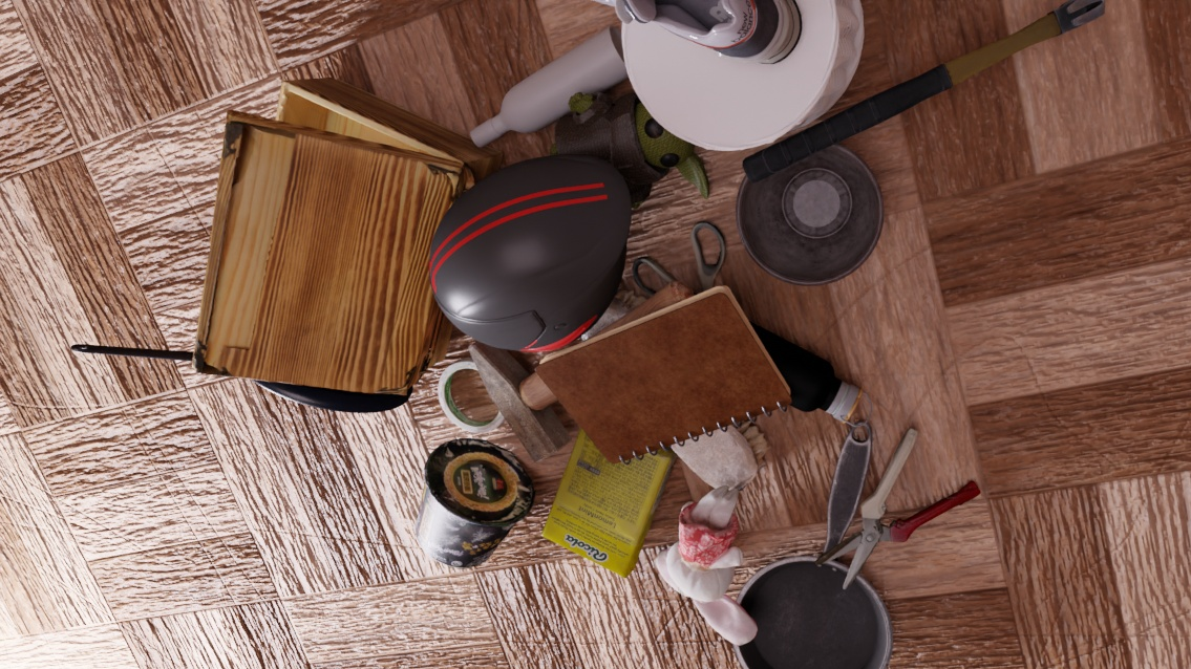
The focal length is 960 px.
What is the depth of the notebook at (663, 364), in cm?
100.7
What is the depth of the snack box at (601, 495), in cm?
116.4
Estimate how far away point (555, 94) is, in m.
0.99
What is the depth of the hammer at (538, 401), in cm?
105.3
